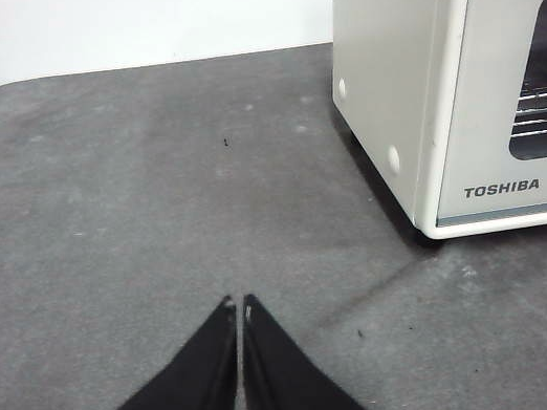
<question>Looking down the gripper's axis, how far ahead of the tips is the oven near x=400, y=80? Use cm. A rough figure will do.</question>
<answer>16cm.</answer>
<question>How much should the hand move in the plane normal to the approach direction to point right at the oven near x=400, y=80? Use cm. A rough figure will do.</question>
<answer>Right 9cm and up 4cm.</answer>
